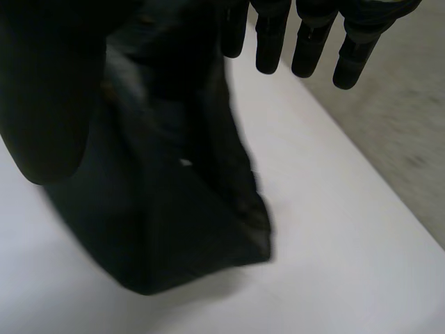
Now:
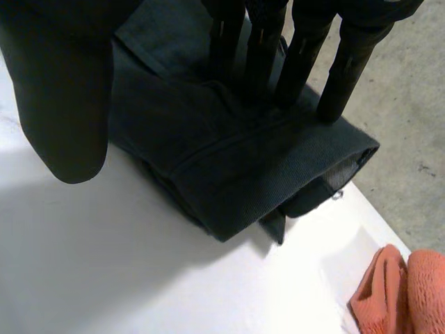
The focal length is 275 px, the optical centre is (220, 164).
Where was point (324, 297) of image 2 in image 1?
out of view
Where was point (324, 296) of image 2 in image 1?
out of view
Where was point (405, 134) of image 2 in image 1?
out of view
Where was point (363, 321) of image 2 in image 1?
out of view
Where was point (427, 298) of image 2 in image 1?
out of view
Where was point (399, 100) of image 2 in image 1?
out of view
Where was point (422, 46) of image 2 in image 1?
out of view
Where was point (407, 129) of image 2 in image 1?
out of view
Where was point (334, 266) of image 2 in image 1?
out of view
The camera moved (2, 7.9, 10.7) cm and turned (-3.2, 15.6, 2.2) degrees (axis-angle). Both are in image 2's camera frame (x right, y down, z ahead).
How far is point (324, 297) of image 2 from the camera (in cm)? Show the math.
In image 1: out of view, so can't triangulate
Depth ≈ 19.4 cm
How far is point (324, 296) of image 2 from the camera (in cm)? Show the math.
In image 1: out of view, so can't triangulate
Depth ≈ 19.5 cm
